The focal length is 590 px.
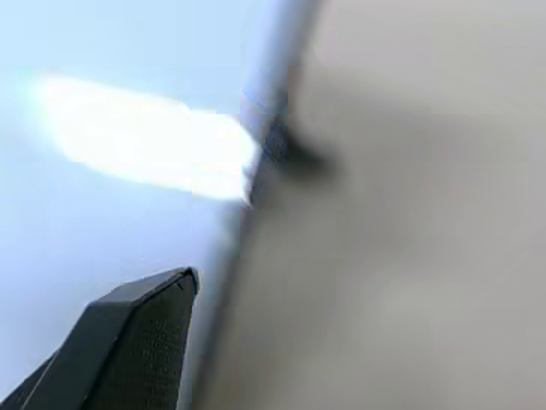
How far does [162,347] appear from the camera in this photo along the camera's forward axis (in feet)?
0.29

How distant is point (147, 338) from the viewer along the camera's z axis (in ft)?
0.27

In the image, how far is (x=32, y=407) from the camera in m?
0.06

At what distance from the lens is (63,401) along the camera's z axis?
6.4cm
